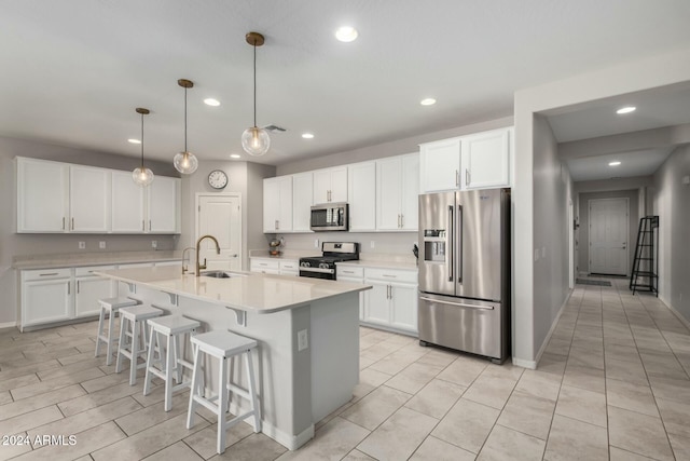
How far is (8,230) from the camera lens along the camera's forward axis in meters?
4.64

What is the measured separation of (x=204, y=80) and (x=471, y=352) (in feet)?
11.9

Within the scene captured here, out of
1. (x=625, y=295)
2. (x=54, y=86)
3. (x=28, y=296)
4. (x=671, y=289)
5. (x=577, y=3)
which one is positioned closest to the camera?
(x=577, y=3)

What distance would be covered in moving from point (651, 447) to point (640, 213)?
8.76 meters

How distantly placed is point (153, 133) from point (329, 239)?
2.97 m

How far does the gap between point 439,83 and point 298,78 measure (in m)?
1.27

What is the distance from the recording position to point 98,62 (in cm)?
262

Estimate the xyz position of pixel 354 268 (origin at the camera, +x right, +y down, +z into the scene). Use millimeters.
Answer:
(125, 514, 4586)

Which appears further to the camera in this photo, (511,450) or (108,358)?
(108,358)

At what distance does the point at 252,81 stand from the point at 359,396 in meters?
2.81

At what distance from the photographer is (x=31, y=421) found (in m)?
2.32

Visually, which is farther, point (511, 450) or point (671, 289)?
point (671, 289)

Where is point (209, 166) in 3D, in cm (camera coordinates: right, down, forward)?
(-247, -116, 615)

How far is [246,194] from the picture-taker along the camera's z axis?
6.20 metres

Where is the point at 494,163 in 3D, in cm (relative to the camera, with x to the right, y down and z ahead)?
(153, -68, 345)

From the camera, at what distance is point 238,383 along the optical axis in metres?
2.41

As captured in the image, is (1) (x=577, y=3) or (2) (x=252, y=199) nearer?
(1) (x=577, y=3)

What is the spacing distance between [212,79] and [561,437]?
3724mm

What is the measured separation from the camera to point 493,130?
3.68m

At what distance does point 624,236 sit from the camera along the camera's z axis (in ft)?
30.9

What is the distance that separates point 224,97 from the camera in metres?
3.33

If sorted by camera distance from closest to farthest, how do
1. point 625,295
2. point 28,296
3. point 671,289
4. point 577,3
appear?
point 577,3 → point 28,296 → point 671,289 → point 625,295

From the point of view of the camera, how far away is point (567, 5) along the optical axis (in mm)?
1995
